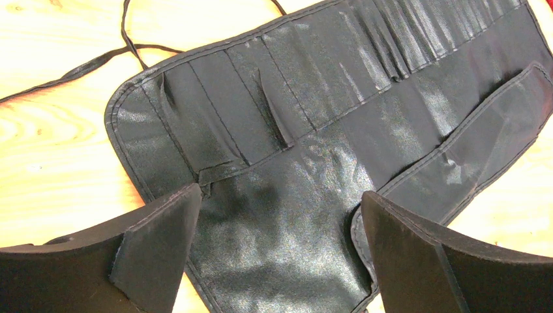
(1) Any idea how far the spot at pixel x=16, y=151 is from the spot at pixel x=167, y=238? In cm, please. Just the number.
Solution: 12.0
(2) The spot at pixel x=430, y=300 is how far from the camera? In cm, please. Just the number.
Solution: 8.0
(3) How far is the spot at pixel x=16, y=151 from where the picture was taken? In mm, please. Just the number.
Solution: 155
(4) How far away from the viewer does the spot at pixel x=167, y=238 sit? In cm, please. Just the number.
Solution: 10.6
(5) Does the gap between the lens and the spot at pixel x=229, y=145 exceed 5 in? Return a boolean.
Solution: True
